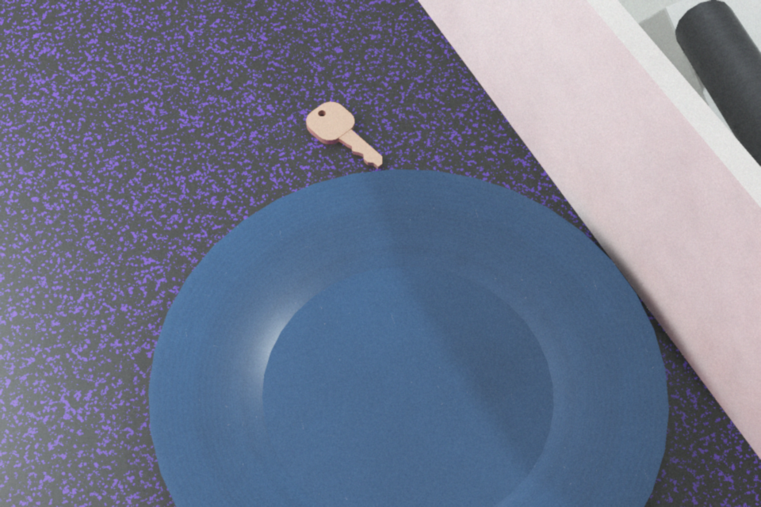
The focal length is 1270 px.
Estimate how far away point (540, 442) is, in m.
0.528
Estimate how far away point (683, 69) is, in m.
0.579
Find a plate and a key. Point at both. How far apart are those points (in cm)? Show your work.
Plate: pixel (407, 356), depth ≈ 54.8 cm
Key: pixel (340, 131), depth ≈ 61.2 cm
Gap across the image ≈ 10.8 cm
Depth gap = 61.2 − 54.8 = 6.4 cm
Straight-line distance = √(gap across the image² + depth gap²) = √(10.8² + 6.4²) = 12.6 cm
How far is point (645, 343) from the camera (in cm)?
54.1
